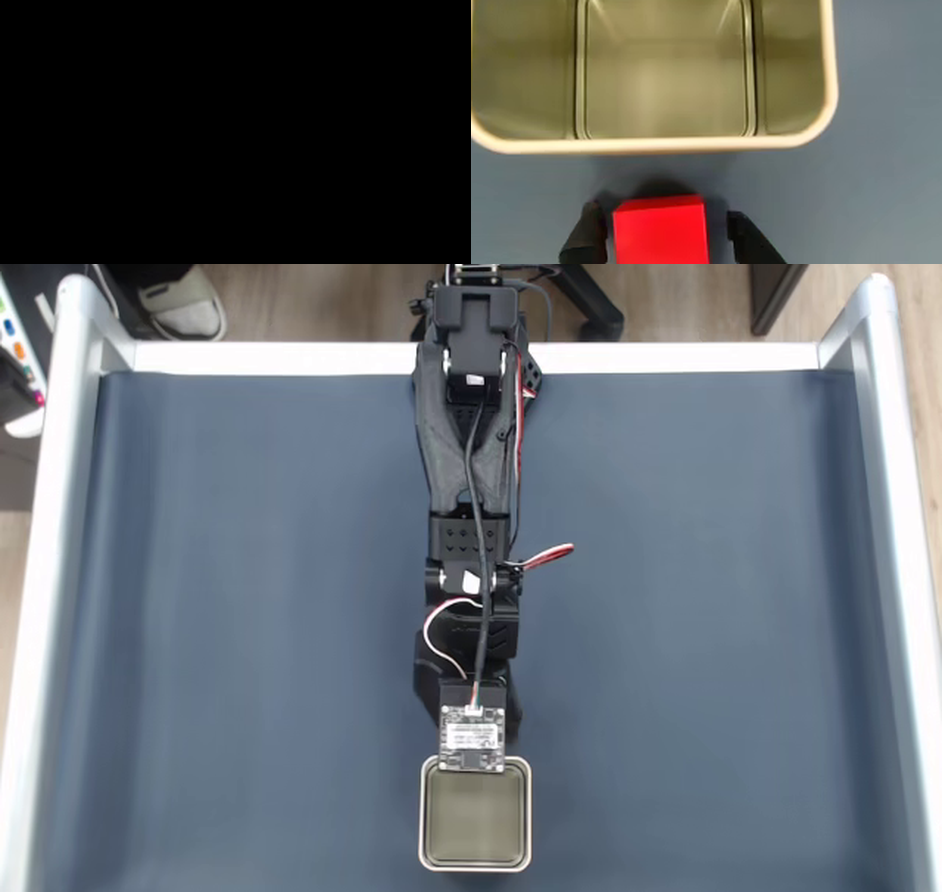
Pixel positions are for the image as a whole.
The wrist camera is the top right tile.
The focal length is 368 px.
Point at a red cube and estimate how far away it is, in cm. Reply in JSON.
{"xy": [662, 248], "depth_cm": 12.9}
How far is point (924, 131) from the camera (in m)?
0.173
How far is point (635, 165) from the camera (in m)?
0.164
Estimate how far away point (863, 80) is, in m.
0.175
